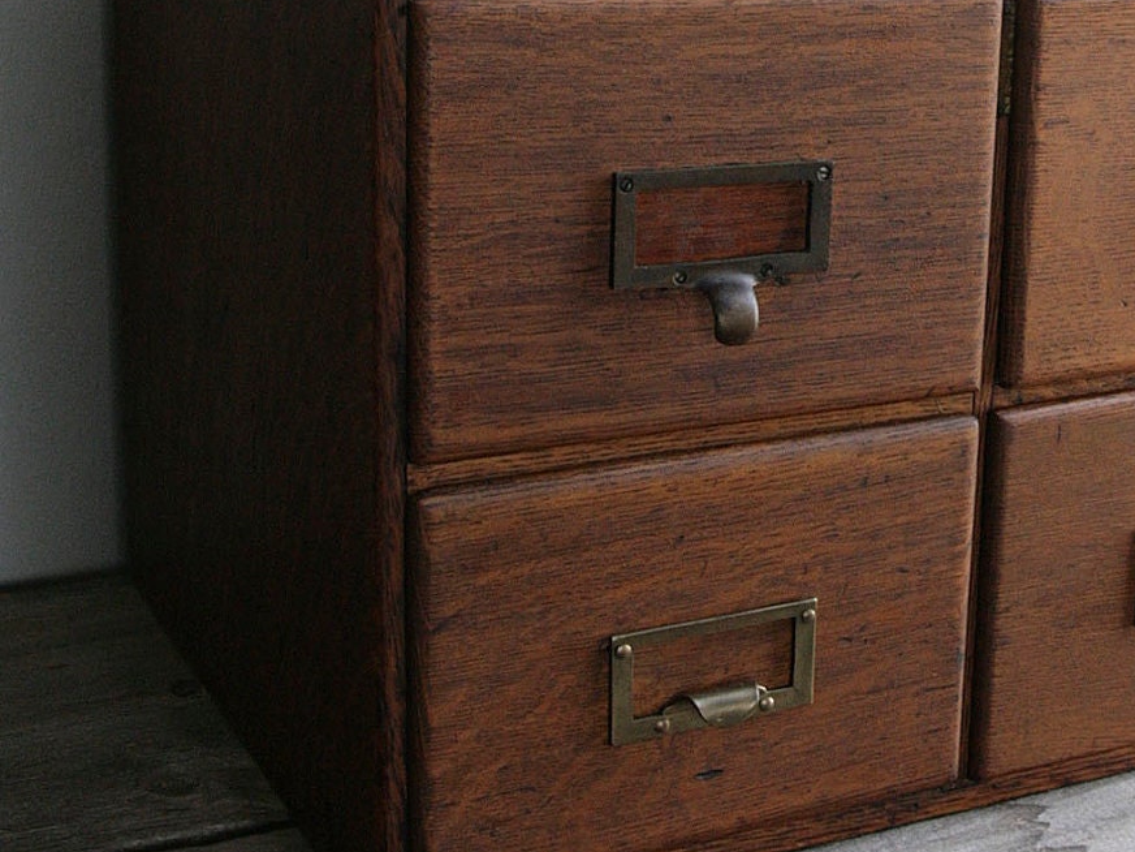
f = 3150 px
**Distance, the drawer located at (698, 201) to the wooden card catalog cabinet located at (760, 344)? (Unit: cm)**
Close to 5.3 centimeters.

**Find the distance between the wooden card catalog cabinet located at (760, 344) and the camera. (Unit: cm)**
Looks like 99.4 centimeters.

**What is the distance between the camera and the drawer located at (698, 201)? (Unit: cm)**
Approximately 97.5 centimeters.

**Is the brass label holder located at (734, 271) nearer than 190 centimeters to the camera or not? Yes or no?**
yes

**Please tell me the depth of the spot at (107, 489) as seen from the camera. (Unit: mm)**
1231 millimeters.

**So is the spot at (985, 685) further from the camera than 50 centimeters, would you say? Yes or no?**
yes

